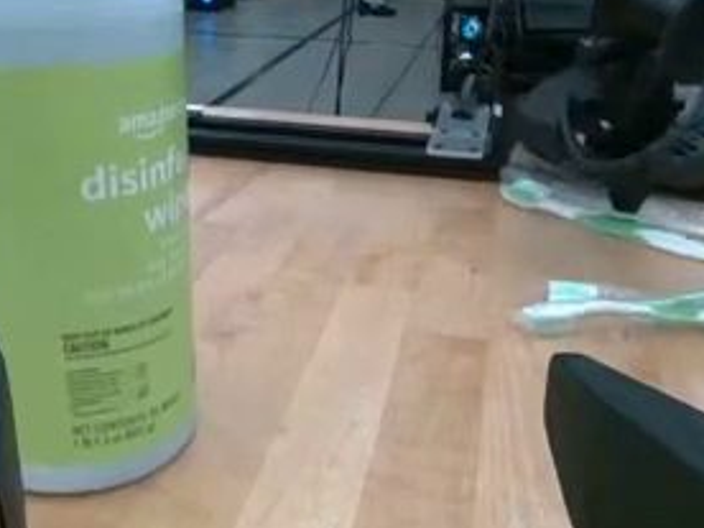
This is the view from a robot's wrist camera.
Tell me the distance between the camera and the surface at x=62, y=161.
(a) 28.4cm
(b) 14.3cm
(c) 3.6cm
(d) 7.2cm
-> a
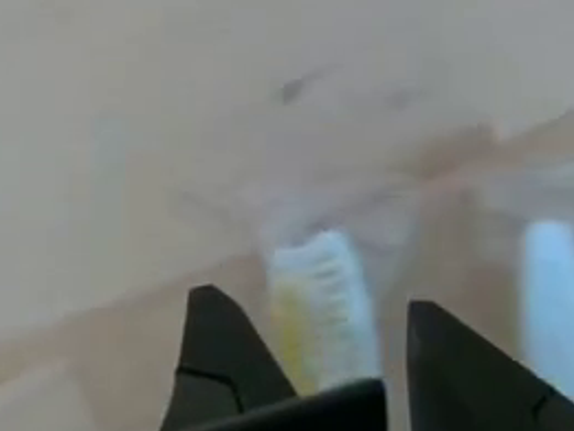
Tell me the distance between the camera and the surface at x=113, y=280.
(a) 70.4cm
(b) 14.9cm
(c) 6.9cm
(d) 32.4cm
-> b
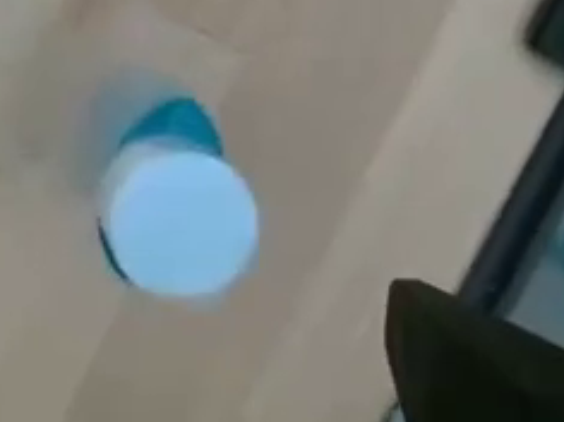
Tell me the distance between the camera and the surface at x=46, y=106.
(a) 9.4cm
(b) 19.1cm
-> b
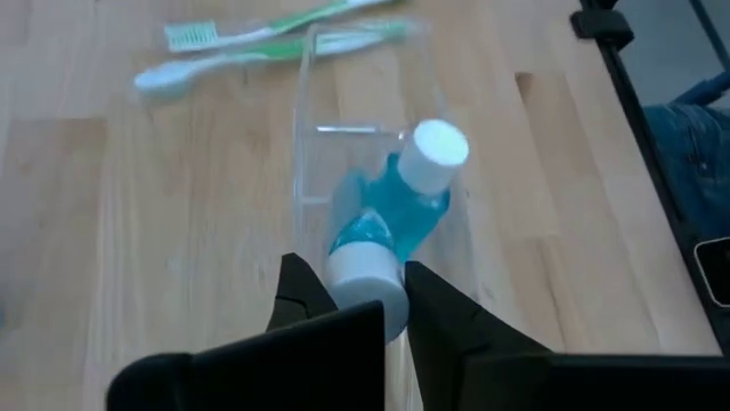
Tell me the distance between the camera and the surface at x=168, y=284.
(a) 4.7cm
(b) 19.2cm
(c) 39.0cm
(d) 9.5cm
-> b
